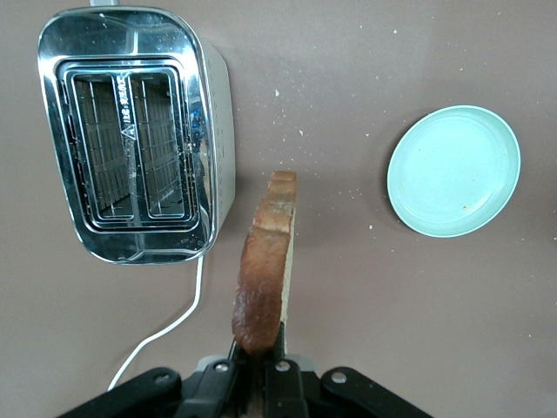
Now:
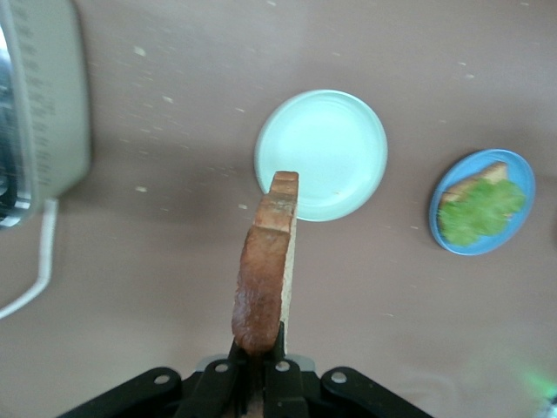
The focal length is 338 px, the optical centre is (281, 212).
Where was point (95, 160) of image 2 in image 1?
[237, 193]
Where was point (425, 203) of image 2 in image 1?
out of view
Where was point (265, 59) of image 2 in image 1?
[389, 84]
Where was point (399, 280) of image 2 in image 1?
[539, 298]
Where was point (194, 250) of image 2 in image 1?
[323, 271]
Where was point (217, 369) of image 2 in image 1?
on the gripper
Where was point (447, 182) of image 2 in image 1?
out of view
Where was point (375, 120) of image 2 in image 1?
[507, 130]
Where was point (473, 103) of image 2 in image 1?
out of view
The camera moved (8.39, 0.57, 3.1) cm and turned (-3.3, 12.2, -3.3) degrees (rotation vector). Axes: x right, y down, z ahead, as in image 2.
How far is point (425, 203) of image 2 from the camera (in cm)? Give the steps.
In image 1: out of view, so can't triangulate
Depth by eye: about 59.4 cm
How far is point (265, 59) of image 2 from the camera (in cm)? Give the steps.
In image 1: (389, 84)
Lens distortion: small
Corrected for the turn = (389, 84) rotated by (3.3, -12.2, 3.3) degrees = (323, 72)
Shift in x = 323 - 265 = 58 px
Pixels from centre = 323 - 281 = 42 px
Depth = (focal length * move right - pixels from centre * move ahead) / shift = (338 * 8.39 - 42 * 3.1) / 58 = (2835.82 - 130.2) / 58 = 2705.62 / 58 = 46.6 cm
